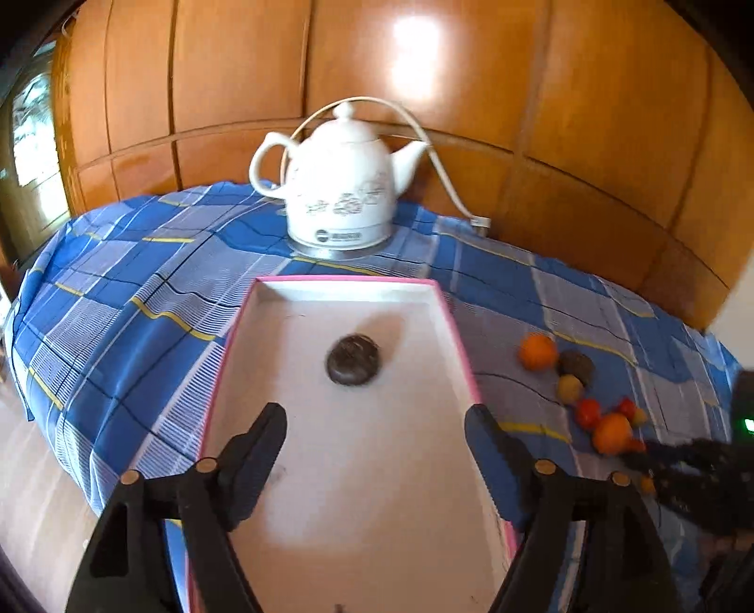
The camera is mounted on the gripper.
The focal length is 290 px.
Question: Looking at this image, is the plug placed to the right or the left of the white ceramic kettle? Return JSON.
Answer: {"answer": "right"}

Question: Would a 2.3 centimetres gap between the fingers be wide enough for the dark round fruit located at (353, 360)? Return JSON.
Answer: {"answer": false}

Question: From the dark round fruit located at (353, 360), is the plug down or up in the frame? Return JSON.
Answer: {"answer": "up"}

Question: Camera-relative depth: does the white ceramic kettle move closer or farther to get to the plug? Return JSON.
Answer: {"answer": "farther"}

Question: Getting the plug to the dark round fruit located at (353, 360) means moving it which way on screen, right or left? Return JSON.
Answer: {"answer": "left"}

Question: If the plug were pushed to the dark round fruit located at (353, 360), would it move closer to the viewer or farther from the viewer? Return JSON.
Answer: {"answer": "closer"}

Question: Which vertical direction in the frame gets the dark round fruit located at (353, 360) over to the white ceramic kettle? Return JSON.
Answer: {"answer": "up"}

